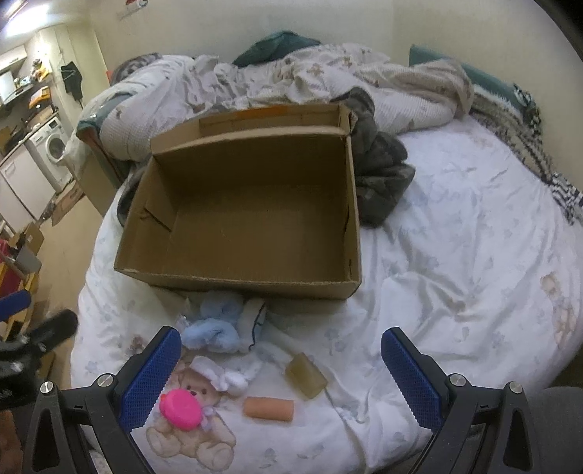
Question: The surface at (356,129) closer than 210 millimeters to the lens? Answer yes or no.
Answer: no

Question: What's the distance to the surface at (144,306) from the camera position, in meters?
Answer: 0.296 meters

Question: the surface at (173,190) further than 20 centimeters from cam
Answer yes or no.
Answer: yes

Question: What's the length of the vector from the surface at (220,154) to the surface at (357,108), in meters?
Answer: 0.226 meters

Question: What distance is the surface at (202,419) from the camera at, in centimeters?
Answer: 19.6 centimeters

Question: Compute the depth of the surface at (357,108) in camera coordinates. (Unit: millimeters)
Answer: 341 millimeters

